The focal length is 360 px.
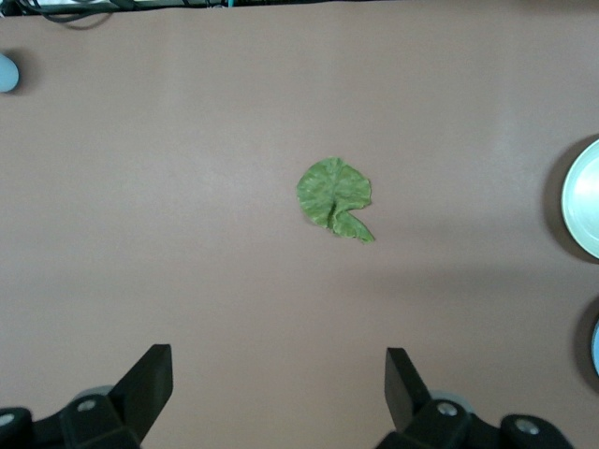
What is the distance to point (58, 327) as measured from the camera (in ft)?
2.033

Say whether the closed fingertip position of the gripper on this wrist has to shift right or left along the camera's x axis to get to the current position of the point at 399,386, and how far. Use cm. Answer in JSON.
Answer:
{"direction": "right", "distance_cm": 4.4}

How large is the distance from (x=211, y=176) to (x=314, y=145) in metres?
0.172

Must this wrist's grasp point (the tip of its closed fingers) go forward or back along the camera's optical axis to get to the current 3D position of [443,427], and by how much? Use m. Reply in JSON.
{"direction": "back", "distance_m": 0.067}

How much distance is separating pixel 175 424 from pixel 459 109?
0.690 m

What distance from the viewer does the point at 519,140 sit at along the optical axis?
0.544 meters

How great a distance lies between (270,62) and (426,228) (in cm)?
35.6

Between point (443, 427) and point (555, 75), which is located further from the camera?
point (555, 75)

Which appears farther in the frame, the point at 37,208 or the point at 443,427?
the point at 37,208

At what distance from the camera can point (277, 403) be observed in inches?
23.60

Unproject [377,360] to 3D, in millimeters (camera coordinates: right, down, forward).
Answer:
(121, 213, 583)

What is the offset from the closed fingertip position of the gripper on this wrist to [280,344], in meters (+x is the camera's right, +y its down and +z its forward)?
(-0.026, 0.128, 0.428)

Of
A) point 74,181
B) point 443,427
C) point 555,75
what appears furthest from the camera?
point 74,181

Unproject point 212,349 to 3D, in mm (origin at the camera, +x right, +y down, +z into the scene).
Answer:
(-149, 201, 602)

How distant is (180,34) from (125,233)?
1.093ft

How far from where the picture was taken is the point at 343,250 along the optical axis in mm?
575

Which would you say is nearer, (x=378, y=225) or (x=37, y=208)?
(x=378, y=225)

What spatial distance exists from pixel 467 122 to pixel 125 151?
0.543m

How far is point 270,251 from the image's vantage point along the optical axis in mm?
584

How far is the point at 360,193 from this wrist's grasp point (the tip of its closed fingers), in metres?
0.425

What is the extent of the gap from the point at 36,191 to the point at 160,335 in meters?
0.321

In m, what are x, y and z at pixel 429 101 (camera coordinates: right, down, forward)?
(0.193, -0.194, 0.550)

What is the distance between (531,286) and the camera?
55.8cm

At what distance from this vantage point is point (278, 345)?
59.3cm

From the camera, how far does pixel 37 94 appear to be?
23.42 inches

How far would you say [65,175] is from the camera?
601mm

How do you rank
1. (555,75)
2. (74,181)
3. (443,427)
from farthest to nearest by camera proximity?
1. (74,181)
2. (555,75)
3. (443,427)
